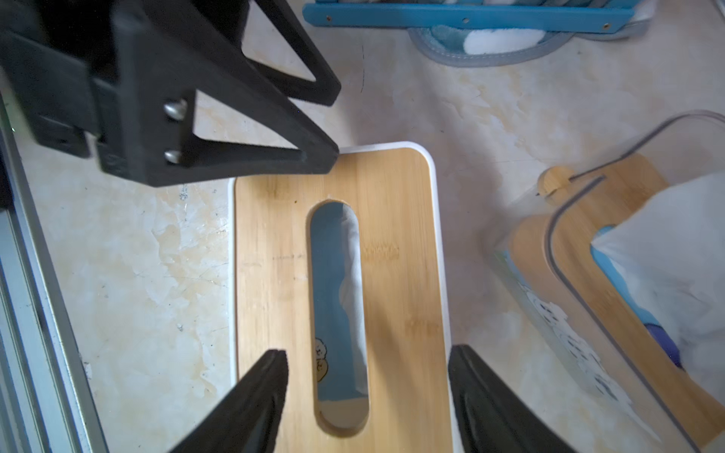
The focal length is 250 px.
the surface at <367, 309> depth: 5.5 in
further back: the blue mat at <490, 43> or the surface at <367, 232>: The blue mat at <490, 43>
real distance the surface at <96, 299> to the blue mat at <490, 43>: 18.1 in
